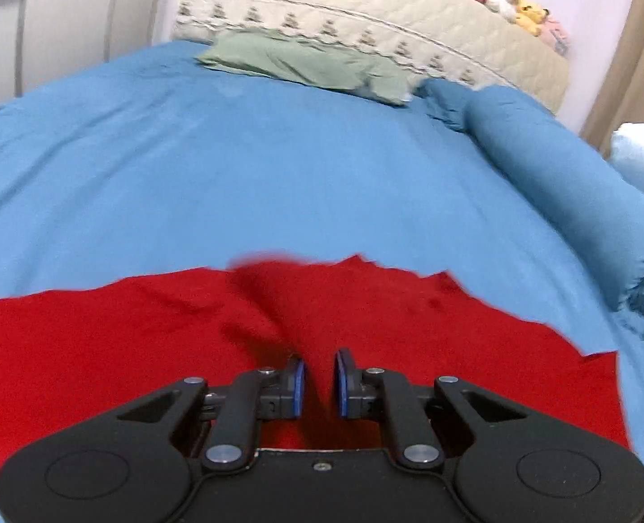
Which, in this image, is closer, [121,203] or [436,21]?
[121,203]

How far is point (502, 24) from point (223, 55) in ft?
3.72

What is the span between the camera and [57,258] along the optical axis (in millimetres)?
224

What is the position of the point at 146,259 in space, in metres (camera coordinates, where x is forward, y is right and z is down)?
(0.257, -0.150, -0.004)

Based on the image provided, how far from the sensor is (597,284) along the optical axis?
39.6 centimetres

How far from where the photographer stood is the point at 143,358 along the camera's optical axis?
0.18m

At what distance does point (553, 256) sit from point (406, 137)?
1.380 ft

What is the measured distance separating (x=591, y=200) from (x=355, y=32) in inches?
42.83

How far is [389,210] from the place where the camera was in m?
0.43

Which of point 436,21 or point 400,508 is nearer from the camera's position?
point 400,508

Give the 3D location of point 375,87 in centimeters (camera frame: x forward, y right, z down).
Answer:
(90.5, 15.9, -52.9)

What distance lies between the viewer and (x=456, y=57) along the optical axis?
111.2 cm

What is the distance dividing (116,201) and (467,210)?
0.50 meters

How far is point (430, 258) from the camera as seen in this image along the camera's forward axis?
377mm

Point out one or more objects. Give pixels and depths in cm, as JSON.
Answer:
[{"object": "red garment", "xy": [416, 339], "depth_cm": 25.9}, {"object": "quilted headboard", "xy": [371, 20], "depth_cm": 106.1}, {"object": "blue bedsheet", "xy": [281, 173], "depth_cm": 43.6}, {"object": "rolled blue duvet", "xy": [573, 186], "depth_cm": 47.4}, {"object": "green pillow", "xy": [308, 65], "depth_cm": 88.1}]

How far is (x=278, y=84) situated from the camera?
2.702 feet

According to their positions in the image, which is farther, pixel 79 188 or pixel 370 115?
pixel 370 115

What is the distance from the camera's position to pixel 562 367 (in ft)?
0.87
